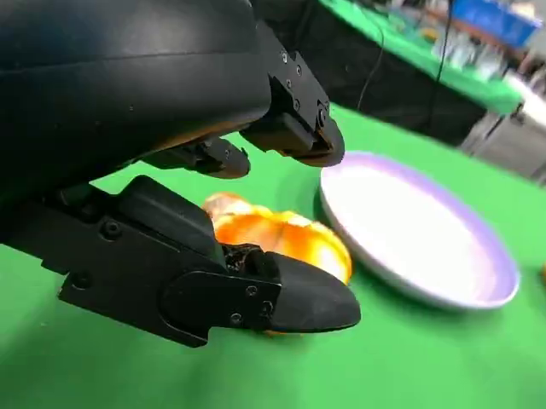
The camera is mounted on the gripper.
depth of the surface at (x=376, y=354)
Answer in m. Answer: I'd estimate 0.207 meters.
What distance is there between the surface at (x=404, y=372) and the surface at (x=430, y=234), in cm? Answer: The distance is about 17.2 centimeters.
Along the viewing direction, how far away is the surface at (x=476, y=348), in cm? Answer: 24.2 centimeters from the camera.
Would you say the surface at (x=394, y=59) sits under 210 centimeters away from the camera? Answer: Yes.
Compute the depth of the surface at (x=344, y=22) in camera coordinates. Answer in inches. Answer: The surface at (x=344, y=22) sits about 34.2 inches away.
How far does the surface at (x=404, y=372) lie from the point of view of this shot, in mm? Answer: 204 millimeters or so.
